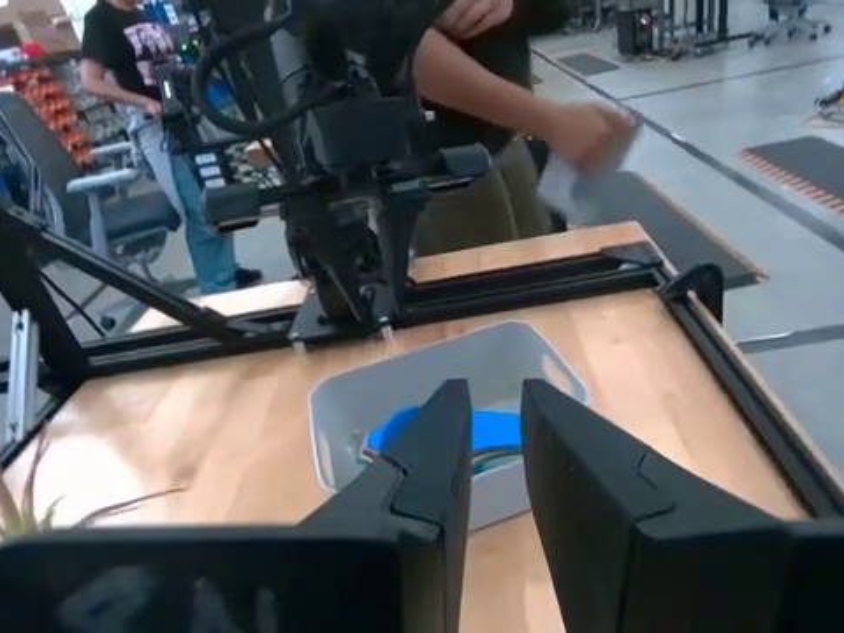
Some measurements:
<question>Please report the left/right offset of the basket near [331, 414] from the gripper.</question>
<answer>left by 4.1 inches</answer>
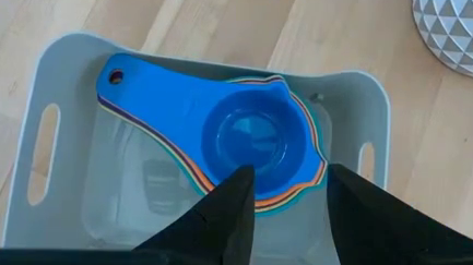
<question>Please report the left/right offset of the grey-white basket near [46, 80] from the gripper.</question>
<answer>left by 4.8 inches</answer>
